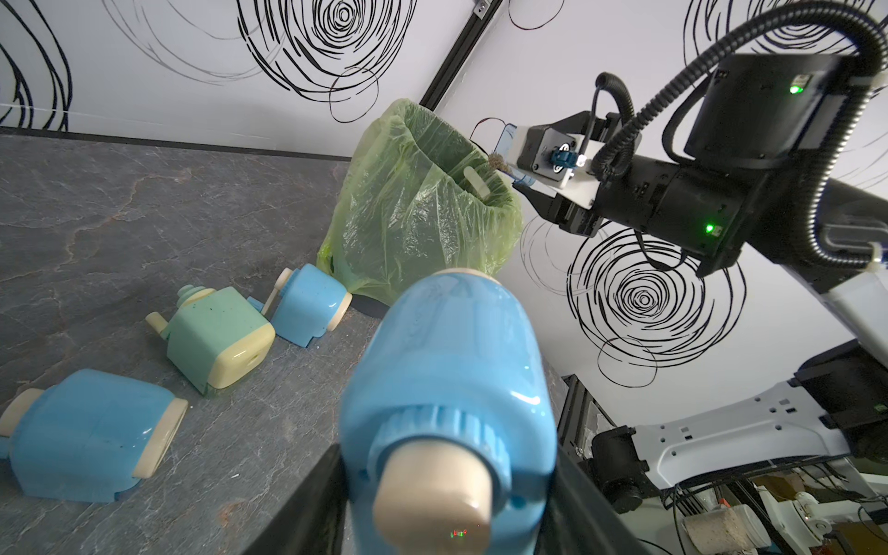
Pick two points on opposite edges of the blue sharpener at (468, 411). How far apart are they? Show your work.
Actual size ≈ 5.1 cm
Edges: (341, 411), (552, 411)
Size in pixels = 552 - 341 = 211 px
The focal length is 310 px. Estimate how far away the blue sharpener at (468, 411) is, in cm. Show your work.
Depth = focal length × actual size / size in pixels = 310 × 5.1 / 211 = 7.5 cm
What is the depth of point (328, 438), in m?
0.345
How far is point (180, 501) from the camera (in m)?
0.248
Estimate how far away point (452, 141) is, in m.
0.479
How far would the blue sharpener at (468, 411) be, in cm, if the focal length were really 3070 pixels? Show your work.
Depth = focal length × actual size / size in pixels = 3070 × 5.1 / 211 = 74.2 cm
